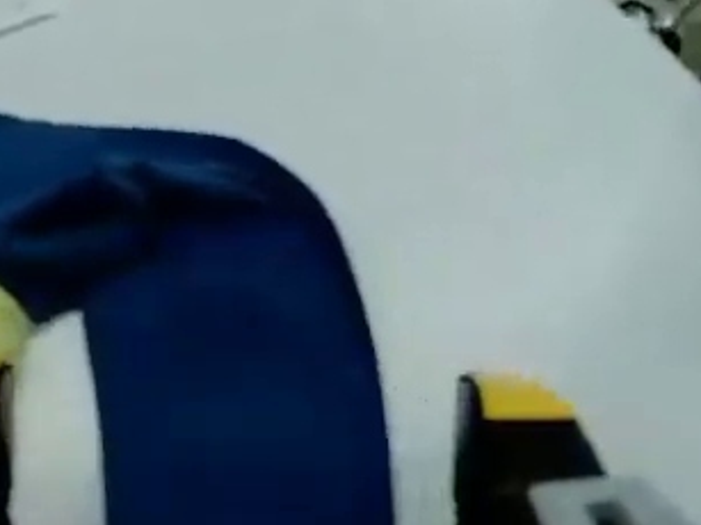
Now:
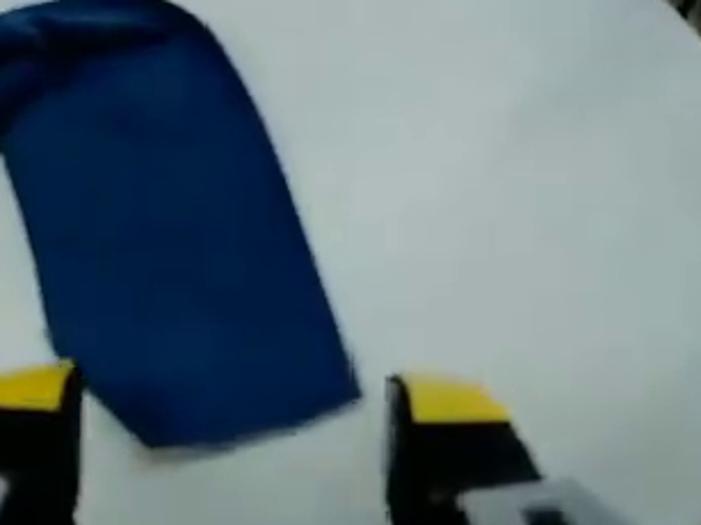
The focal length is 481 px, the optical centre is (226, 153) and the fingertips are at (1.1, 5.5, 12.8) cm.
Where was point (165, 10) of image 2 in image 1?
[275, 174]
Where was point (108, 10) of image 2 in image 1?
[214, 163]
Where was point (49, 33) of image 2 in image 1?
[149, 189]
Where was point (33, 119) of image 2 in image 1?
[119, 288]
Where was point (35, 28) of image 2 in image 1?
[135, 183]
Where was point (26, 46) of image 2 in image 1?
[123, 203]
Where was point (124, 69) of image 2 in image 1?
[226, 249]
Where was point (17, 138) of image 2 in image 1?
[99, 307]
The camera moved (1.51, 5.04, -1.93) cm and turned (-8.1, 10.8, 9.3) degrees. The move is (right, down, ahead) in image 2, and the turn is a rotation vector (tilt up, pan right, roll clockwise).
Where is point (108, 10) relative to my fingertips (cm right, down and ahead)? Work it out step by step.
Match in image 1: (214, 163)
Lens distortion: too large to triangulate
Depth ≈ 21.9 cm
Right of the camera ≈ -5.7 cm
Down from the camera ≈ -6.9 cm
From the fingertips = (right, down, depth) - fingertips = (-5.7, -6.9, 21.9) - (1.1, 5.5, 12.8) = (-6.8, -12.4, 9.1) cm
Would the fingertips close on that exact spot? no
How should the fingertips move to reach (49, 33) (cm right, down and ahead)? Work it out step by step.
Match in image 1: (149, 189)
Lens distortion: too large to triangulate
Depth ≈ 20.2 cm
Right of the camera ≈ -8.0 cm
Down from the camera ≈ -5.5 cm
From the fingertips = (right, down, depth) - fingertips = (-8.0, -5.5, 20.2) - (1.1, 5.5, 12.8) = (-9.1, -11.0, 7.4) cm
Would the fingertips close on that exact spot? no
